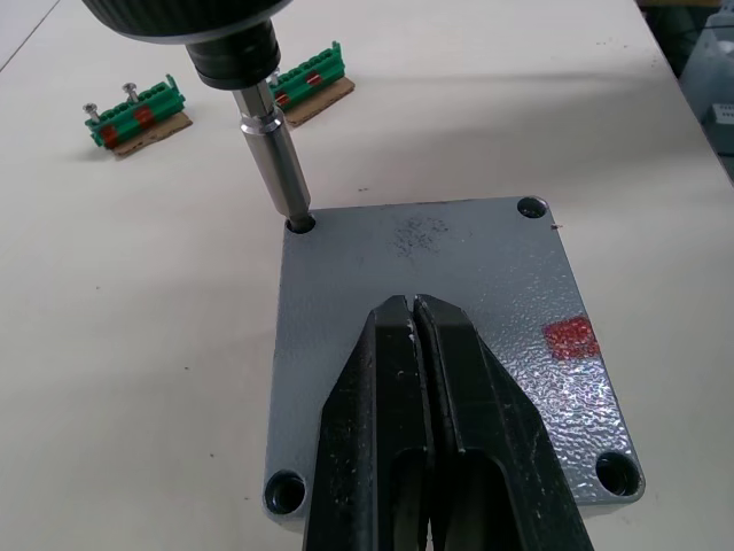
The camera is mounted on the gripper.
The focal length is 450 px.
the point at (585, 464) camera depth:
0.085 metres
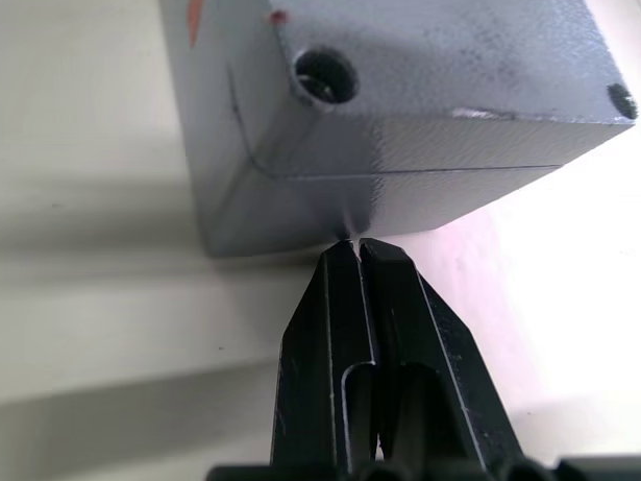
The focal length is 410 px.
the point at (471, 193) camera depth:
0.086 metres
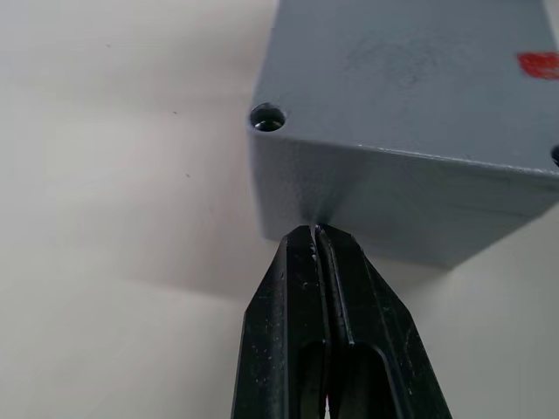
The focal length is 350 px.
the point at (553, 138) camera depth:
0.069 metres
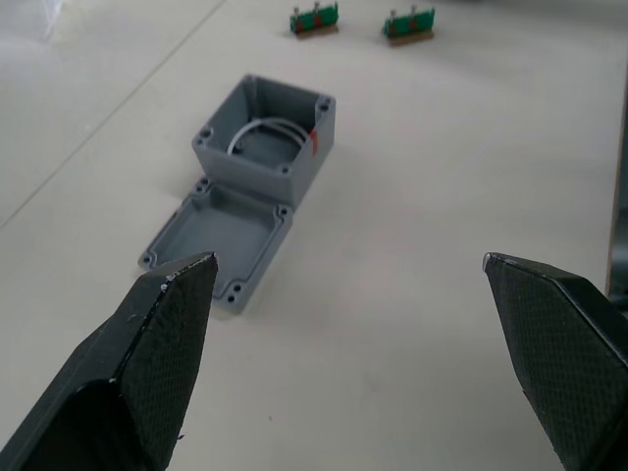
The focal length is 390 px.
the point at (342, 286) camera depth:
0.242 metres
